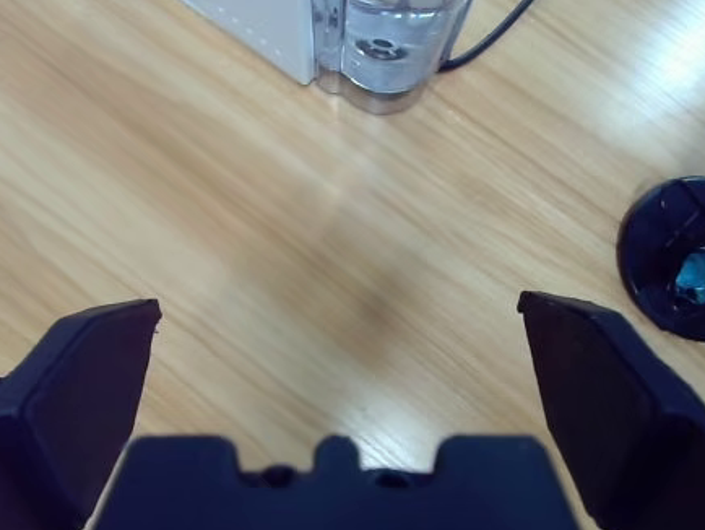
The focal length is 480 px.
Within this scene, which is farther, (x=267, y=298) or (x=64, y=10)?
(x=64, y=10)

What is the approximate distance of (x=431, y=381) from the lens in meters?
0.305

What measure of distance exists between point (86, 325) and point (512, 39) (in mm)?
363

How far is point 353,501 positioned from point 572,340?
66mm

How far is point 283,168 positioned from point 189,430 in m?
0.183

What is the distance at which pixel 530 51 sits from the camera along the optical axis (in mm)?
365

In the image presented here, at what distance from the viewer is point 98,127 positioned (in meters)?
0.338

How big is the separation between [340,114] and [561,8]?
0.178m

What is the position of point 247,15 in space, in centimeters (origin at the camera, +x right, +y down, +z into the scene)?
(-6.5, -15.4, 31.9)

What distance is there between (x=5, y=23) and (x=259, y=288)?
26.6cm

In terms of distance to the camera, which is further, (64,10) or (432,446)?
(64,10)

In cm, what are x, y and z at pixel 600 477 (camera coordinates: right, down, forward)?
(4.4, 3.7, 8.2)

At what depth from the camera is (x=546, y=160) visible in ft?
1.135

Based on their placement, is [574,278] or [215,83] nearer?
[574,278]

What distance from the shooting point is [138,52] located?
35.3cm

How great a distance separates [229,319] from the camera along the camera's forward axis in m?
0.309

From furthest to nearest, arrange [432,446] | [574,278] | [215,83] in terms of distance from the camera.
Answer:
[215,83] > [574,278] > [432,446]

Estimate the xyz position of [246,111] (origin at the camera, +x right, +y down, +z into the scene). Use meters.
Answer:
(-0.073, -0.104, 0.345)

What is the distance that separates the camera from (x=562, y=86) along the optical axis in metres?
0.359

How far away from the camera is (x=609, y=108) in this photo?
14.05 inches

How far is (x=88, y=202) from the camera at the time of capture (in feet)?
1.064

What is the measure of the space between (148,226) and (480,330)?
22.9 centimetres

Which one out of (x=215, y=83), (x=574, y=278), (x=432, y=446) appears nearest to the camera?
(x=432, y=446)
